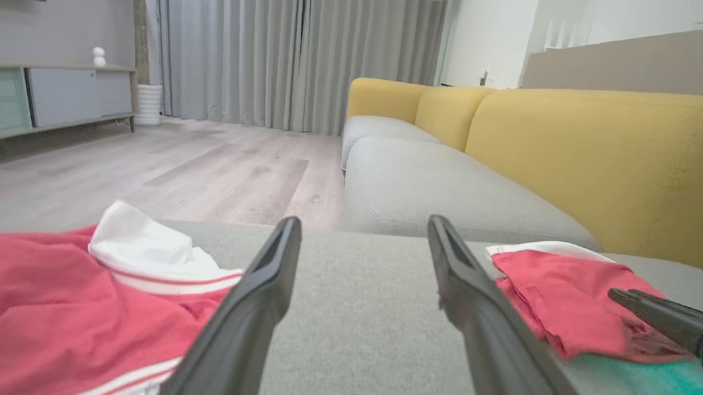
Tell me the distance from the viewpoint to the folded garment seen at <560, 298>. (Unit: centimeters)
about 29.9 centimeters

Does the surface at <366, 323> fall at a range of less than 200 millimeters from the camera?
nope

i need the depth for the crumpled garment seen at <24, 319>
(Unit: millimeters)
about 204 millimeters

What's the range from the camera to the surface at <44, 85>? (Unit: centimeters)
about 176.3 centimeters

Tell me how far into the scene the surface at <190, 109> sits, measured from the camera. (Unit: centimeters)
about 362.6 centimeters

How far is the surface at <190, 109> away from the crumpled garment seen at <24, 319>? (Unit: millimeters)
about 3911 millimeters

